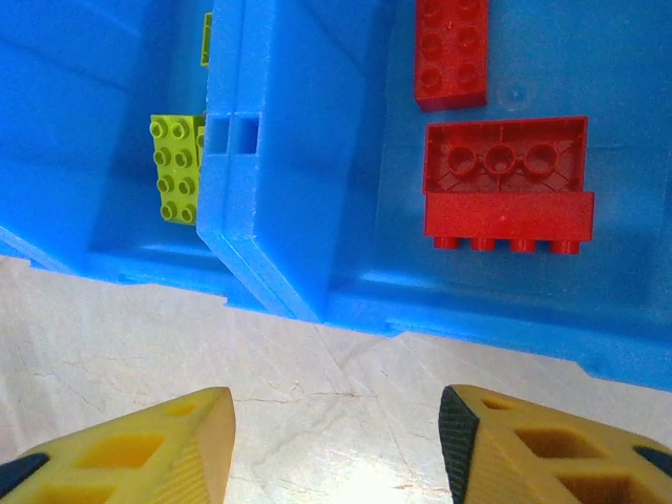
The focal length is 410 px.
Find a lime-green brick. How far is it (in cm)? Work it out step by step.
Position in the image: (176, 169)
Edges: (176, 114), (176, 223)
Size in the image = 223 - 114 = 109 px
Physical size ≈ 6.2 cm
Depth = focal length × physical size / size in the image = 410 × 6.2 / 109 = 23.3 cm
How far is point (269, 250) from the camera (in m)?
0.130
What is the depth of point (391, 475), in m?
0.222
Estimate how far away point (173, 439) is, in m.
0.067
